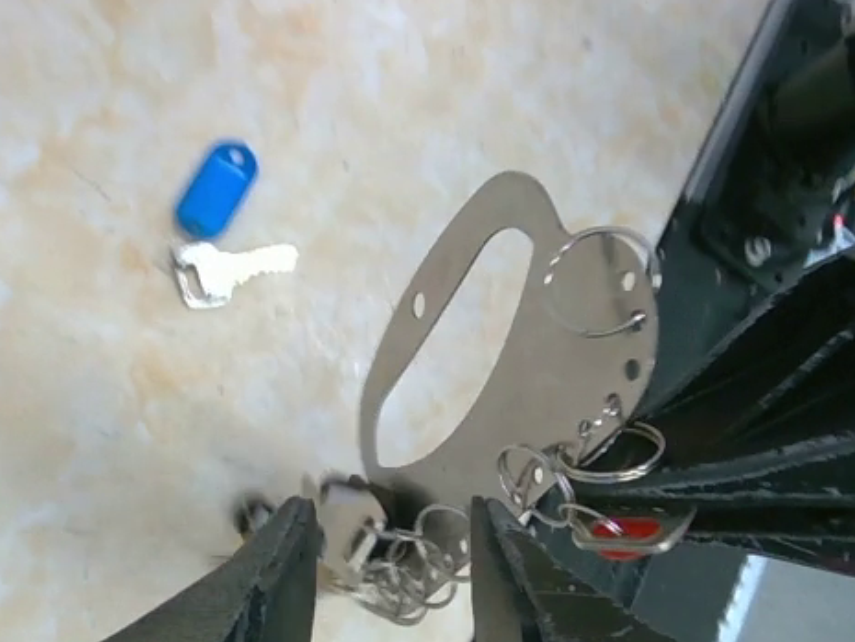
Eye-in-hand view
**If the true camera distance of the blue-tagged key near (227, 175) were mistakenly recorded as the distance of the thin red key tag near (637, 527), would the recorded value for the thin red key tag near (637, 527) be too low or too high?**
too high

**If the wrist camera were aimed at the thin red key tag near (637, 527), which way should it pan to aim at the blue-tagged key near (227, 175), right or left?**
left

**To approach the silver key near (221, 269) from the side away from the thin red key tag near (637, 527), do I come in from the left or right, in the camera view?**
left

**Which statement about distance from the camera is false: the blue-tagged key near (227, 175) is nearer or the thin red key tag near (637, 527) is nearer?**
the blue-tagged key is nearer

